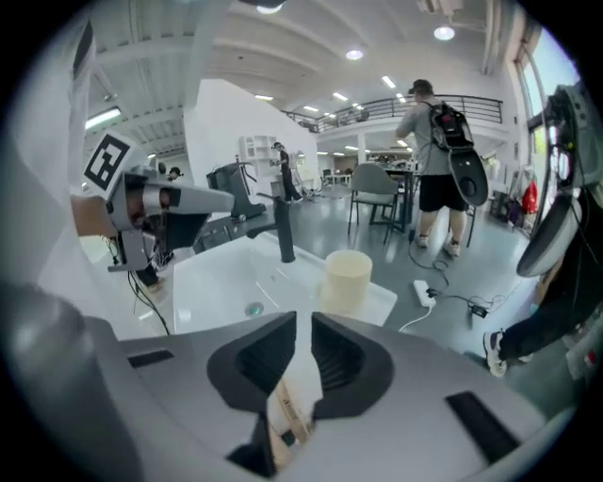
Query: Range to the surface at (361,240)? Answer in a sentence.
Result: Measured from the camera, the surface at (361,240) is 1.51 m away.
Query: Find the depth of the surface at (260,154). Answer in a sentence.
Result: The camera sees the surface at (260,154) at a depth of 3.36 m.
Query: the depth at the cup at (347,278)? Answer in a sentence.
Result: The scene depth at the cup at (347,278) is 0.22 m.
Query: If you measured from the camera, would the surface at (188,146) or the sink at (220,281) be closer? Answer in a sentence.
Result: Of the surface at (188,146) and the sink at (220,281), the one in front from the camera's view is the sink at (220,281).
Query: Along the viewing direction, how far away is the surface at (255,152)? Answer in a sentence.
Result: The image puts the surface at (255,152) at a depth of 3.25 m.
